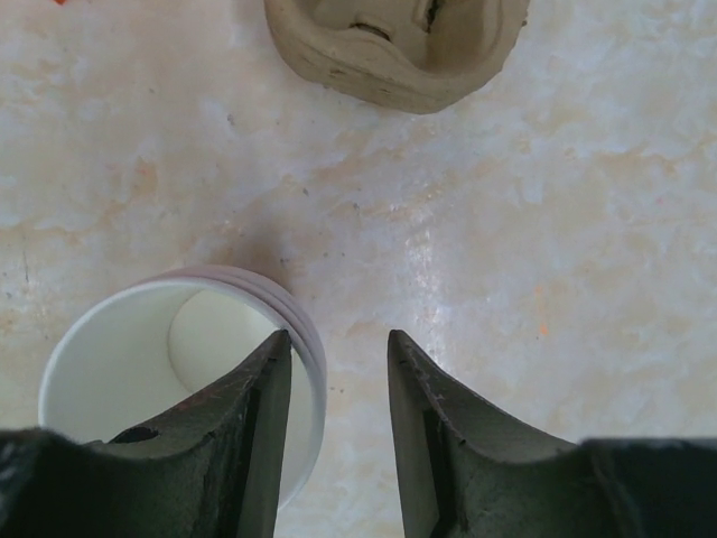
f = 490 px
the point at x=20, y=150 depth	25.7 cm
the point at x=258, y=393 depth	9.5 cm
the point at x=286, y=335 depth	13.6 cm
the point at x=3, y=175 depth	25.7 cm
